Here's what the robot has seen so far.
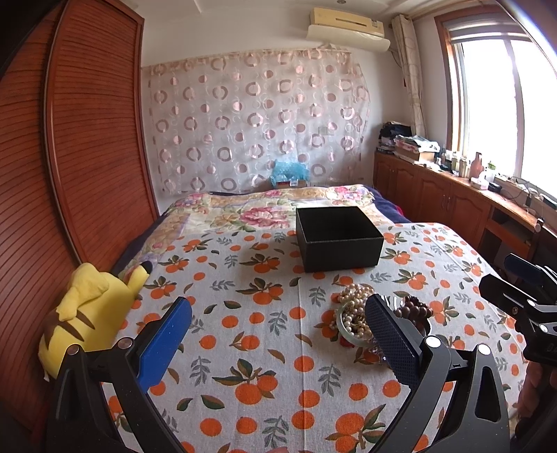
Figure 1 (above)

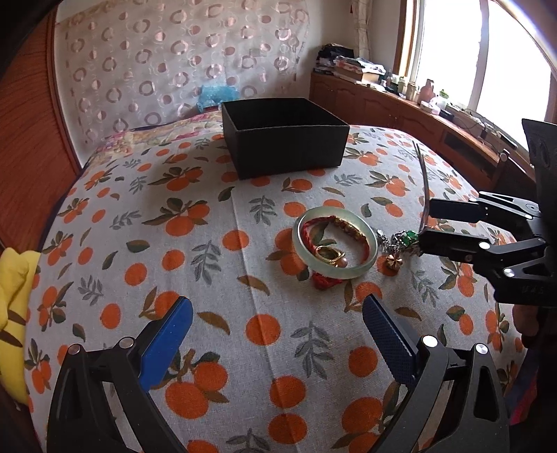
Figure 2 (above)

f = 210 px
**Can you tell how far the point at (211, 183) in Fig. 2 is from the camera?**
21.6 cm.

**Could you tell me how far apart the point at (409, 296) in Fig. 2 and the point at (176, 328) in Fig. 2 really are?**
16.2 cm.

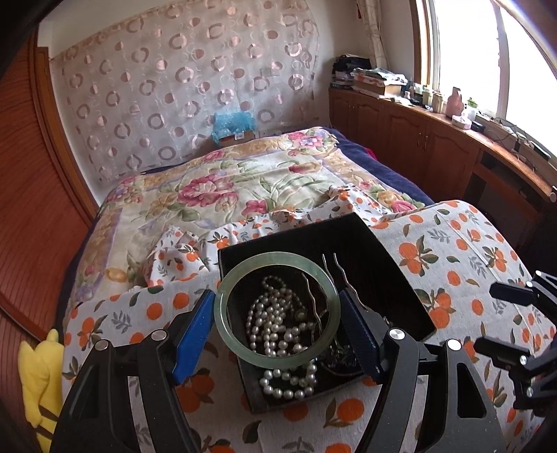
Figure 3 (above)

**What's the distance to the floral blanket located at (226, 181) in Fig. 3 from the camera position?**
93.3 cm.

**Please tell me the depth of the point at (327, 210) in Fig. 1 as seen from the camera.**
41.3 cm.

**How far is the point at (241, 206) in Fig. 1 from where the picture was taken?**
135.6 cm.

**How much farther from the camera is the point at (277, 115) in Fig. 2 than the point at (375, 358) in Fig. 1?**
8.9 cm.

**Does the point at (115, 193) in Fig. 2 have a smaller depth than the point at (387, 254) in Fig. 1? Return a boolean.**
True

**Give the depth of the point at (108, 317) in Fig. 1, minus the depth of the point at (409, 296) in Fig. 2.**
26.3 cm.

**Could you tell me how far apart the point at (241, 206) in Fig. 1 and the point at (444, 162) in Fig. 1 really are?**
178.7 cm.

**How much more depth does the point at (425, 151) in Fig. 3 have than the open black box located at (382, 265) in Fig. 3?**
90.1 cm.

